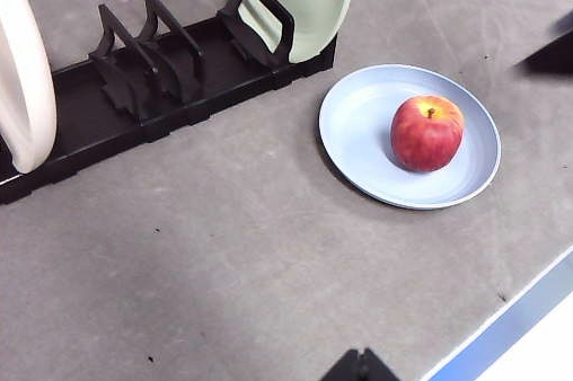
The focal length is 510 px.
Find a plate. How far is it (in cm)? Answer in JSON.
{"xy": [359, 108], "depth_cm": 56.9}
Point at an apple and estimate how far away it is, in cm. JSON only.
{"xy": [426, 126], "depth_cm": 50.4}
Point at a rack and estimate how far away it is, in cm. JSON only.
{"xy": [126, 97], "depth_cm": 50.6}
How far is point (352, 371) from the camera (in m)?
0.11
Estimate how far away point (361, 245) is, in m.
0.49
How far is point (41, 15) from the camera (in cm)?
56.7
